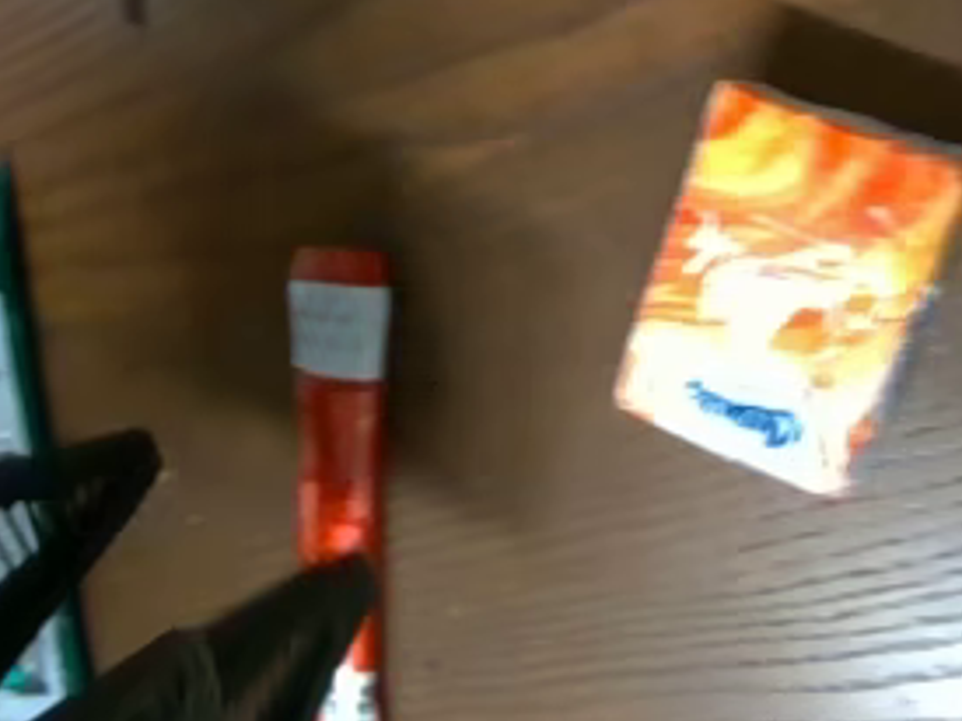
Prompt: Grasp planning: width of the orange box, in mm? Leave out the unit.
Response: 52

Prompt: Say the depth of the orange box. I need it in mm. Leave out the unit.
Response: 223

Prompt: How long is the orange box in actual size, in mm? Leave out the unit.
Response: 74

